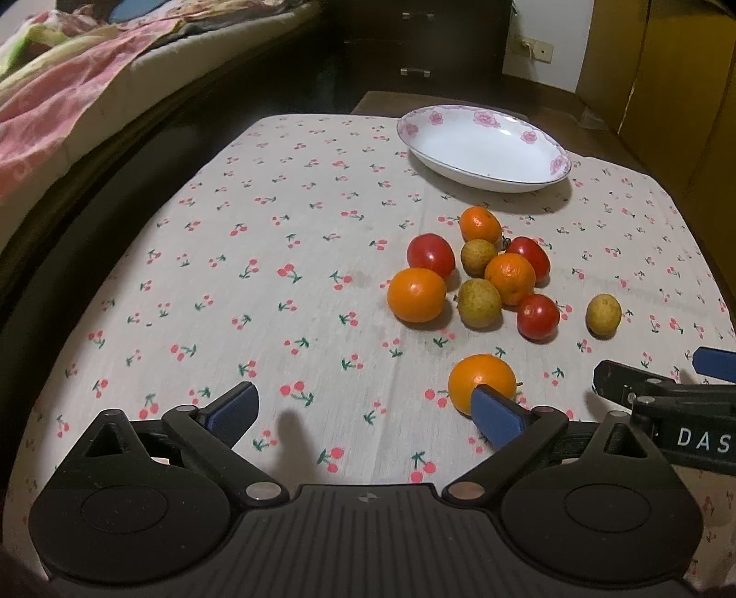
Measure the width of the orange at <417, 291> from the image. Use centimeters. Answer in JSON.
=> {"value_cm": 3.4}
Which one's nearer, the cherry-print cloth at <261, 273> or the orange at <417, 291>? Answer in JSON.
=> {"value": "orange"}
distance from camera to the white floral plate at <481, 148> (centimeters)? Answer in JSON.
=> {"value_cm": 34.6}
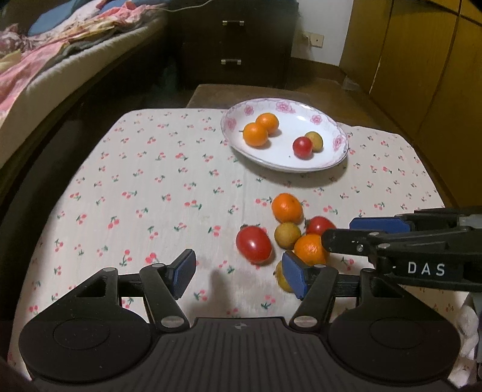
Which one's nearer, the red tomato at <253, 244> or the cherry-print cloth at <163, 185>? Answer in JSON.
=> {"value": "red tomato"}
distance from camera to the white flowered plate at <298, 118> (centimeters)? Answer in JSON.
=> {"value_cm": 35.9}
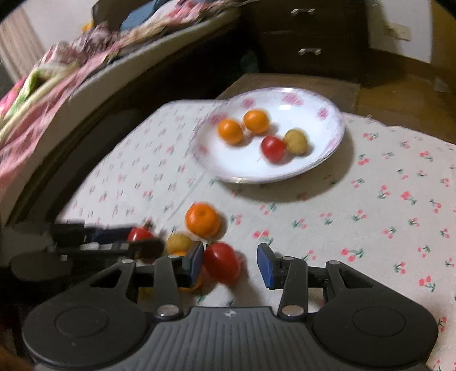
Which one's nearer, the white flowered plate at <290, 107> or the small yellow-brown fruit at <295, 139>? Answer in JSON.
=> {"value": "small yellow-brown fruit"}
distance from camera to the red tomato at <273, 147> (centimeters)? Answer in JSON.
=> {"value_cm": 21.5}
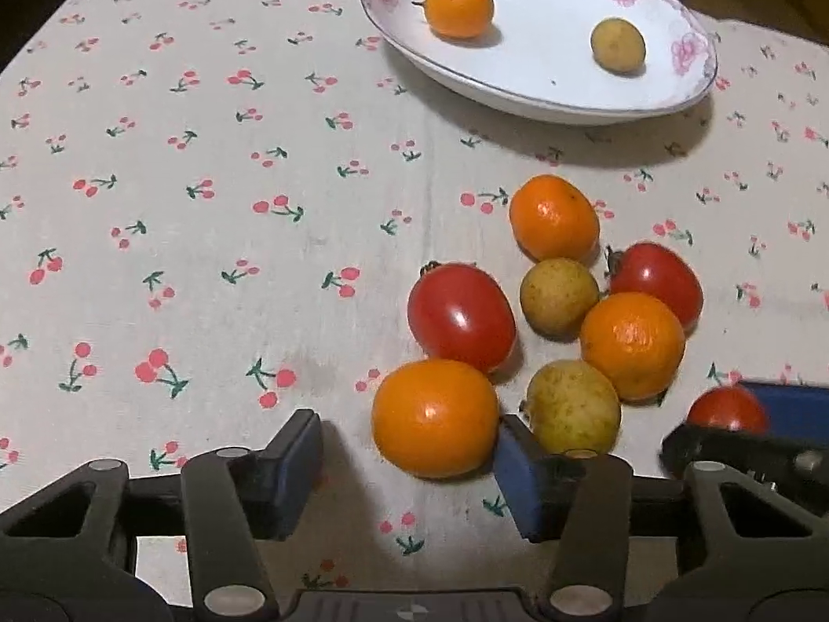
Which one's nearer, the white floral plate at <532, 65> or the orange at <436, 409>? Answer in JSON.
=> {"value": "orange"}
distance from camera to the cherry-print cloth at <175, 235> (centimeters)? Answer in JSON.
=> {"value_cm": 20.5}
